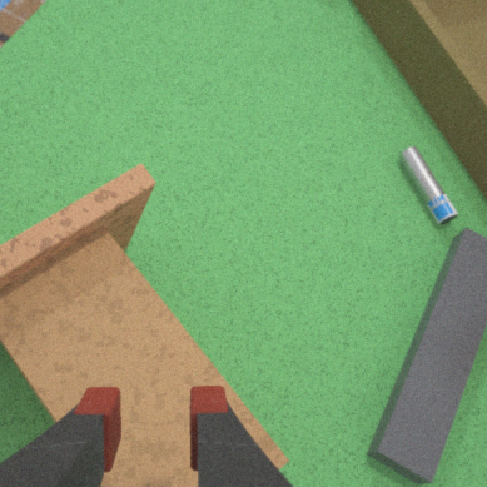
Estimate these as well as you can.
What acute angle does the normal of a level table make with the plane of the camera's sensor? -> 62°
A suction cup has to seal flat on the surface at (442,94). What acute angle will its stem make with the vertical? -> 90°
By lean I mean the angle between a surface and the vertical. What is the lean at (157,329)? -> 90°
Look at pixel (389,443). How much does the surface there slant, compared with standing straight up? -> 89°
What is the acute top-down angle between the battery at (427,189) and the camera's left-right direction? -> 66°
